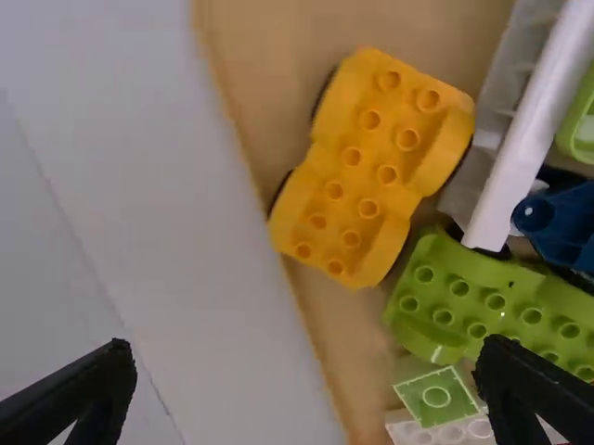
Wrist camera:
larger camera distance the green block at (491, 311) or the surface at (260, 175) ... surface at (260, 175)
the surface at (238, 197) depth value (centimetres) ... 19.6
farther from viewpoint the surface at (287, 171) vs the surface at (293, 329) ... surface at (293, 329)
the green block at (491, 311) to the surface at (238, 197) dist (centimetres) ... 13.4
